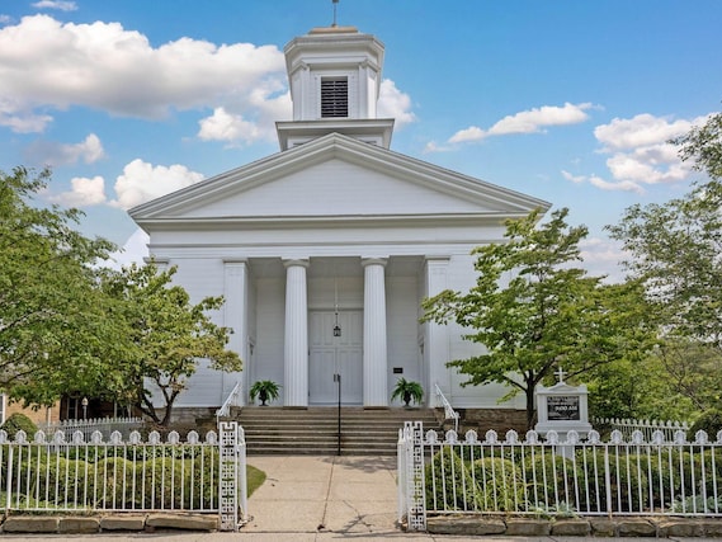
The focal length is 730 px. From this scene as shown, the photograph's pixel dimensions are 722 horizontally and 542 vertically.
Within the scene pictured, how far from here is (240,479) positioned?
34.1ft

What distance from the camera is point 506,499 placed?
993 cm

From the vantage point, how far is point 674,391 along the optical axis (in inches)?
934

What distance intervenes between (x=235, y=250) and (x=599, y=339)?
1285 centimetres

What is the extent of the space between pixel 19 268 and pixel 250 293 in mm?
16020

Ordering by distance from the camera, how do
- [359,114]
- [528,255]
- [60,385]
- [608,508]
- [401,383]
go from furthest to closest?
[359,114] > [401,383] > [528,255] > [60,385] > [608,508]

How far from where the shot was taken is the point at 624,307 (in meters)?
19.6

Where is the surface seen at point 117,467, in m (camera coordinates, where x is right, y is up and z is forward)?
(-3.47, -2.80, 10.27)

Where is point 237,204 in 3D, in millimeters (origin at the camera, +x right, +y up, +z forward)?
(-4405, 2362, 25919)

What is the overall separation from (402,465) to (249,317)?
56.8 feet

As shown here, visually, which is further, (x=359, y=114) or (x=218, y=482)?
(x=359, y=114)

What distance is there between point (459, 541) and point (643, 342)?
12032 mm

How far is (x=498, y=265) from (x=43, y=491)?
17.8 meters

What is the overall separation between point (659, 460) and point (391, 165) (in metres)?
17.2

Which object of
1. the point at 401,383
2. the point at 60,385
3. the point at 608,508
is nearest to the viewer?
the point at 608,508

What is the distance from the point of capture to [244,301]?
83.0 feet

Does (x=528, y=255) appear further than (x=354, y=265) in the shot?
No

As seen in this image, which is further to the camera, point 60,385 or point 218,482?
point 60,385

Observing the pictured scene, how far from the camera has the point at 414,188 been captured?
26021 mm

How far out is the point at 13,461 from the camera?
10.8m

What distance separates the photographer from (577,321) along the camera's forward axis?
18872 millimetres

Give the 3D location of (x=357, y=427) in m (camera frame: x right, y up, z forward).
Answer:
(-0.11, -4.60, 21.46)

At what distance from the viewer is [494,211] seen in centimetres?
2557
